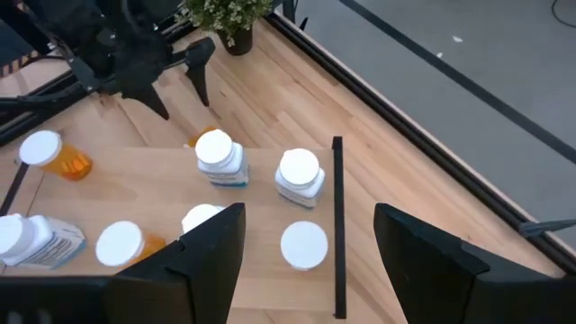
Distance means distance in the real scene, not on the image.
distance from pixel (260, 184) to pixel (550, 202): 1565mm
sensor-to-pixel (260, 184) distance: 377mm
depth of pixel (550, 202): 1320mm
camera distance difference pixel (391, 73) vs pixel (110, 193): 1276mm
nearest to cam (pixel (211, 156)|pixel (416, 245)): Pixel (416, 245)
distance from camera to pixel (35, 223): 304mm
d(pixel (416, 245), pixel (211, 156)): 252mm
